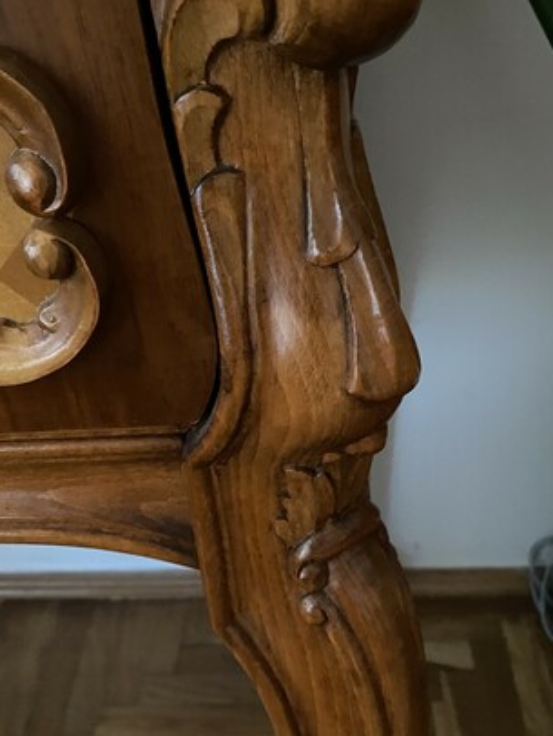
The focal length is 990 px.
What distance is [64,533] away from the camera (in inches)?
18.4

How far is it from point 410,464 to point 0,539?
683mm

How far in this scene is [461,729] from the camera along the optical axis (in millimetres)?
995

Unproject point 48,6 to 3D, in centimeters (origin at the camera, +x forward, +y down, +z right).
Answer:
(33, -12, -8)

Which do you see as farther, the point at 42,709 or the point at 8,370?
the point at 42,709

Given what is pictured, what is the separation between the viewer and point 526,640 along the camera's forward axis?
3.60 ft

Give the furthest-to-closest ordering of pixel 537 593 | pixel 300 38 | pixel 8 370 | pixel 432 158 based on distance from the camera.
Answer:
pixel 537 593
pixel 432 158
pixel 8 370
pixel 300 38

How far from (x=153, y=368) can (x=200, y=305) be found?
36 millimetres

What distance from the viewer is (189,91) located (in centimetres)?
34

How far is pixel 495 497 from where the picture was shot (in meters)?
1.11

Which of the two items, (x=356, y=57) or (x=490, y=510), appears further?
(x=490, y=510)

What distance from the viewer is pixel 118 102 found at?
0.35 metres

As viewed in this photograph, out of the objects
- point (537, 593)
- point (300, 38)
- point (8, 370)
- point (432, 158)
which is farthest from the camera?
point (537, 593)

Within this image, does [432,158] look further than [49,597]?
No

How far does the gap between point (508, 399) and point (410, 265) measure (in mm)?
186

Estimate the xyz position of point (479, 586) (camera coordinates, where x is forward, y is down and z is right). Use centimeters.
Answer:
(115, 25, 23)

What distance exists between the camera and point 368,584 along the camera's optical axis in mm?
444

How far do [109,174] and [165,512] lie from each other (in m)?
0.17

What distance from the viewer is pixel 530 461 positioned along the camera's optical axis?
3.55 ft

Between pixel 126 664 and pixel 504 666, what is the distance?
0.42 metres

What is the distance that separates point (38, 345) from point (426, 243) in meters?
0.64

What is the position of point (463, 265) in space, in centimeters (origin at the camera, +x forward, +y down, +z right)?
(99, -10, 19)

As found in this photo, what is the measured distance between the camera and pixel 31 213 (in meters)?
0.36
